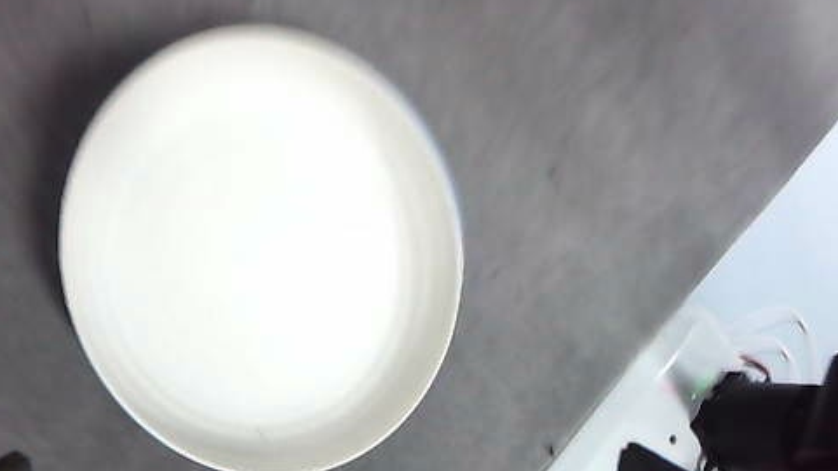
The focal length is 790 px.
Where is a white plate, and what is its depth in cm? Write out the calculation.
Position in the image: (265, 253)
Edge pixels: (58, 252), (462, 252)
Size in pixels = 462 - 58 = 404 px
True size ≈ 20.2 cm
Distance = focal length * true size / size in pixels = 790 * 20.2 / 404 = 39.5 cm
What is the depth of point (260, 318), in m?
0.39
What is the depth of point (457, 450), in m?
0.44
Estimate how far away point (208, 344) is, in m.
0.37
